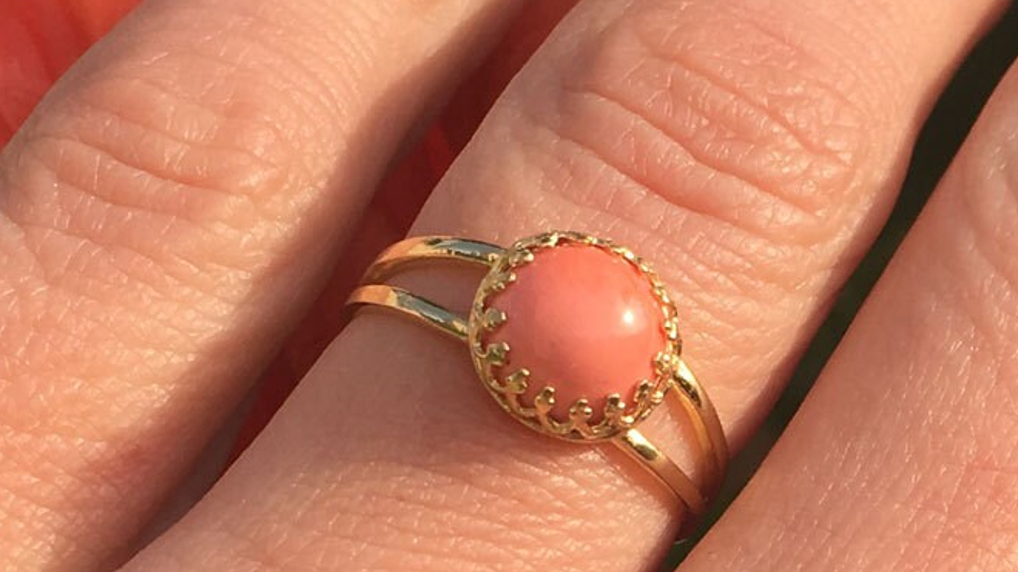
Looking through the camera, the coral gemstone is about 12 cm away.
